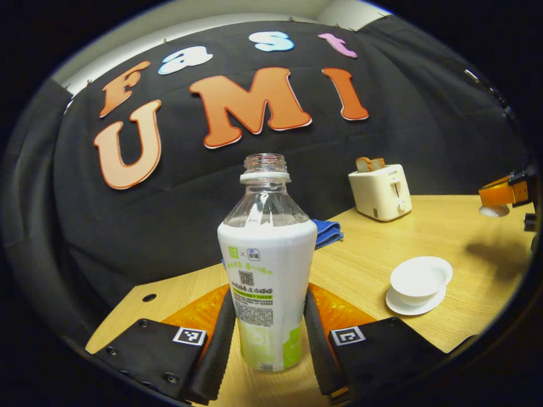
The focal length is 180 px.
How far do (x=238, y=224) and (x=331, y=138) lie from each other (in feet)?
1.981

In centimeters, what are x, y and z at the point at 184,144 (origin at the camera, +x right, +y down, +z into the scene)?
(-26.9, -20.8, 48.8)

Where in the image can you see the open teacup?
(421, 279)

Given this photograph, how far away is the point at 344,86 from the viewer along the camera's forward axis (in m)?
0.533

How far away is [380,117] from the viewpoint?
0.572 m

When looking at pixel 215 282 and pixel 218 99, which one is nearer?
pixel 215 282

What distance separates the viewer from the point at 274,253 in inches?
3.22

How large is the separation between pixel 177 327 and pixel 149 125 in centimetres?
65.3

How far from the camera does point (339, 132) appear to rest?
576mm

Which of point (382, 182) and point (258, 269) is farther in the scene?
point (382, 182)

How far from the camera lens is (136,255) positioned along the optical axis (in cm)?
46.2

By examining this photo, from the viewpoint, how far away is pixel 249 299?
0.300 feet

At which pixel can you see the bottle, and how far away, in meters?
(267, 266), 0.084 meters

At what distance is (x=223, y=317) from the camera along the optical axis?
82 millimetres

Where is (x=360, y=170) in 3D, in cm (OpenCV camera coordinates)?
(29.1, -12.4, 53.3)

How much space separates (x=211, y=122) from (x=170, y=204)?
0.319 m

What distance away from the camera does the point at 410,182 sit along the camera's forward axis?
65.2 centimetres

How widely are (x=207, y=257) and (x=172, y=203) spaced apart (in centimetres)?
22.4

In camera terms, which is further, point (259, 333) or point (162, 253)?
point (162, 253)
